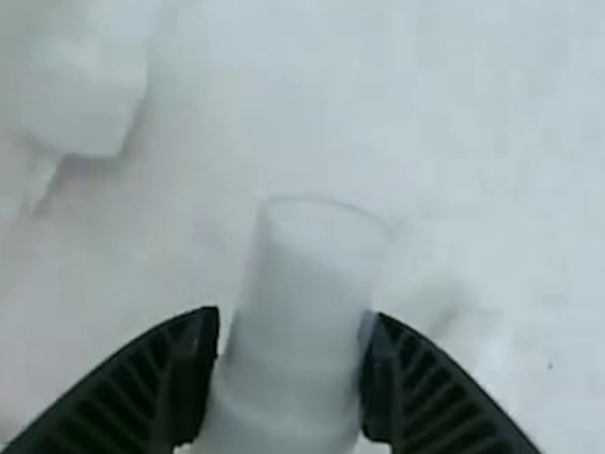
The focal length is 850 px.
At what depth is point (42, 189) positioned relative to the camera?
0.188m

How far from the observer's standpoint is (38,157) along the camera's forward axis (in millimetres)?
184

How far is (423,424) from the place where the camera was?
0.364 ft

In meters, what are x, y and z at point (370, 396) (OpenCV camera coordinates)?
(0.010, 0.026, 0.127)

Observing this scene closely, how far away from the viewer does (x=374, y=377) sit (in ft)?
0.412

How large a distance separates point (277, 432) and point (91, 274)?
3.27 inches

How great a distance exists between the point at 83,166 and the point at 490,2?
0.300 feet

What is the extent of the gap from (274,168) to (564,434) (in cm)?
10.0

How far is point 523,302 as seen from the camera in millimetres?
196

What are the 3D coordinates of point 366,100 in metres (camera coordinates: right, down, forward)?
(0.013, -0.026, 0.178)

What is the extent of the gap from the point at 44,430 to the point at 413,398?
0.048 metres

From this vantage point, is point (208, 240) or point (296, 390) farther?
point (208, 240)

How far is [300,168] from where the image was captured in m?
0.186

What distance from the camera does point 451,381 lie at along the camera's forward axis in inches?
4.63

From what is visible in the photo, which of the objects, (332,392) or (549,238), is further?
(549,238)

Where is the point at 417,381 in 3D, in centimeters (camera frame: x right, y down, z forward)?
(1.7, 2.2, 12.2)

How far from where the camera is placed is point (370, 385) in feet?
0.419

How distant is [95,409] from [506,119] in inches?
4.25

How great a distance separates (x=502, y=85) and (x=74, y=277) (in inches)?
4.12

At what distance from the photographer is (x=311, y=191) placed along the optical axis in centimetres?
18.8

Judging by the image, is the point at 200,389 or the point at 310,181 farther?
the point at 310,181
